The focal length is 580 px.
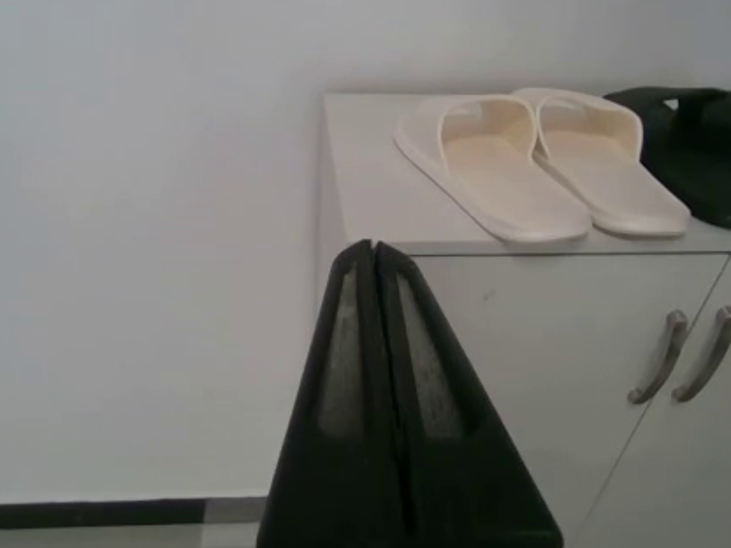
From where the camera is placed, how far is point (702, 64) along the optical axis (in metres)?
0.563

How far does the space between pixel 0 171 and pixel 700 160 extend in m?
0.571

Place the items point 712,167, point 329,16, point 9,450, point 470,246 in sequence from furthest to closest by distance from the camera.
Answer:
1. point 9,450
2. point 329,16
3. point 712,167
4. point 470,246

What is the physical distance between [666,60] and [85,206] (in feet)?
1.874

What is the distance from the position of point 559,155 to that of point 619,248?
7.9 centimetres

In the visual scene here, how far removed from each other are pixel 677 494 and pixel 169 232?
0.526 m

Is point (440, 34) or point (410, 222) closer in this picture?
point (410, 222)

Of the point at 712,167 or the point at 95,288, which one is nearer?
the point at 712,167

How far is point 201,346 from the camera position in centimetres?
64.3

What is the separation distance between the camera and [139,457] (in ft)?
2.416

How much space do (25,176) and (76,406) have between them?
0.306 m

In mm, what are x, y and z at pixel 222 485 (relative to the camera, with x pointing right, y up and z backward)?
(-208, -305, -794)

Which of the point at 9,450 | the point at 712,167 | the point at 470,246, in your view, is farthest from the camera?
the point at 9,450

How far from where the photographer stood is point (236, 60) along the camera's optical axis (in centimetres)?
48.6

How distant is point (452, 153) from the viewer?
0.367 metres

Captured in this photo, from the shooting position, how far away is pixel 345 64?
502 millimetres

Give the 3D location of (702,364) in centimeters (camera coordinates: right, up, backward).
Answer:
(22.9, -6.2, -40.0)

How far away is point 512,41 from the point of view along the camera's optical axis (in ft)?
1.699

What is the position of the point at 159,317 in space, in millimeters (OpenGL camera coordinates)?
(-230, -48, -613)

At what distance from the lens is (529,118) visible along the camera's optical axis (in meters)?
0.375

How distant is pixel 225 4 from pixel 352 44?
111 millimetres

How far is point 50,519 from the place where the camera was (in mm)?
771
